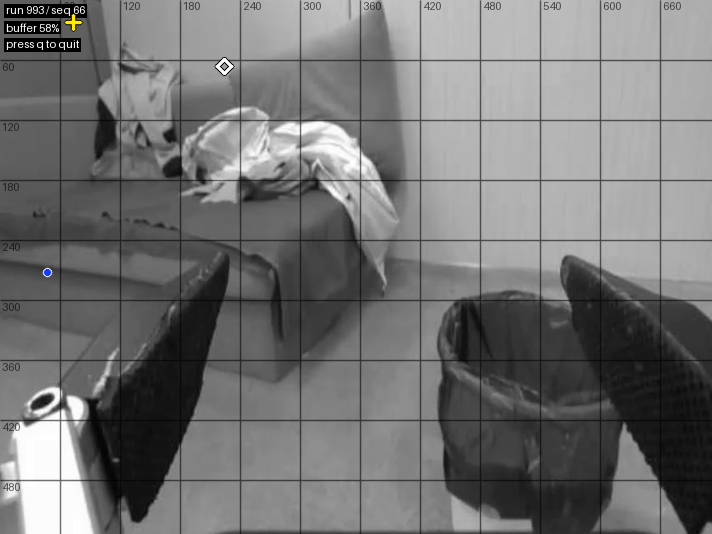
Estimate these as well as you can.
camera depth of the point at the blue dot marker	1.2m
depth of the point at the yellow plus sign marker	1.7m
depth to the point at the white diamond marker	1.7m
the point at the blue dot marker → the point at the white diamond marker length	0.9m
